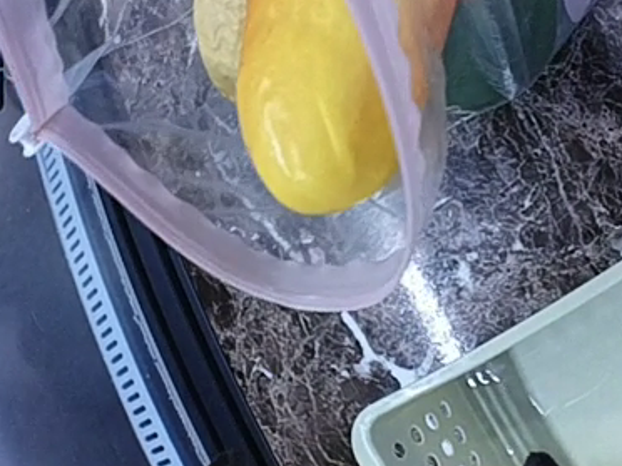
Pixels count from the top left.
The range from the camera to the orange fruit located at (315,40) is 11.8 cm.
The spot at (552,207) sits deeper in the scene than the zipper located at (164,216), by 8.8 cm.
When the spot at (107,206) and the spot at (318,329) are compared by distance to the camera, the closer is the spot at (318,329).
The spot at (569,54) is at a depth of 23.8 cm.
